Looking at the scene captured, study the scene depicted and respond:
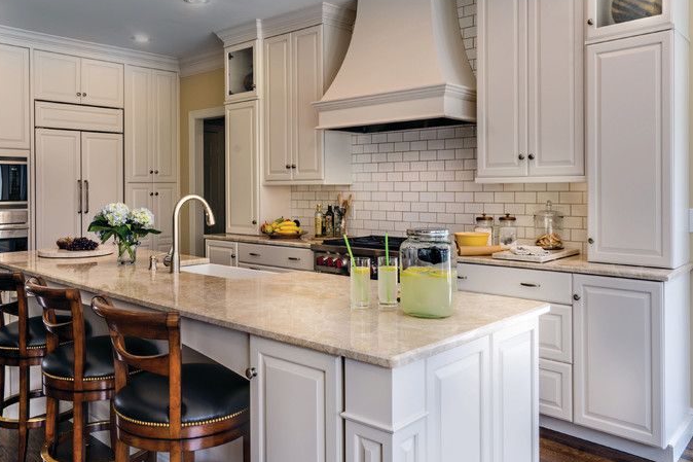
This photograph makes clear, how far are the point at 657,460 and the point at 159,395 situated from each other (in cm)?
250

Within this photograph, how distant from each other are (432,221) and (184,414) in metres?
2.96

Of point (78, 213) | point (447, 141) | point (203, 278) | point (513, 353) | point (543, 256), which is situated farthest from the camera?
point (78, 213)

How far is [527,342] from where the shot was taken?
2.18 meters

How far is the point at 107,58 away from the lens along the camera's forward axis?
19.2ft

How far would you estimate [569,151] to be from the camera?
11.7 ft

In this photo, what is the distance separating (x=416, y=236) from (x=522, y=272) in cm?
174

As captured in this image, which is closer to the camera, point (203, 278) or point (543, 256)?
point (203, 278)

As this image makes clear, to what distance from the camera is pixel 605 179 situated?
11.1 feet

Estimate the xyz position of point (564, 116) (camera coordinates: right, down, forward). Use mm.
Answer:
(1220, -642, 3563)

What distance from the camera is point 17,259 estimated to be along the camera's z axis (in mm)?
3615

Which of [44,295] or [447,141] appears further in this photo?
[447,141]

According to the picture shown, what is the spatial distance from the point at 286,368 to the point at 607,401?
84.1 inches

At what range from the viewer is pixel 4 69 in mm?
5137

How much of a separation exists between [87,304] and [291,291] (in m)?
1.09

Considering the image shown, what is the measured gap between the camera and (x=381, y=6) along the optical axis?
4426 mm

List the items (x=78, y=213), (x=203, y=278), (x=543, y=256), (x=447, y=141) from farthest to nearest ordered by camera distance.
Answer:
(x=78, y=213) → (x=447, y=141) → (x=543, y=256) → (x=203, y=278)

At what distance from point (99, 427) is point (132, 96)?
4.06m

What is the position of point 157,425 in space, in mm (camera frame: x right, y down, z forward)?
(-598, 615, 1926)

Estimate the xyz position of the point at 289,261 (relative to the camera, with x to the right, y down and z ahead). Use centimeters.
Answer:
(-44, 24, 473)

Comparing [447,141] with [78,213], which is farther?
[78,213]

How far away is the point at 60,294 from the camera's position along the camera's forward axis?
7.72 feet

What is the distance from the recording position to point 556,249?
12.4ft
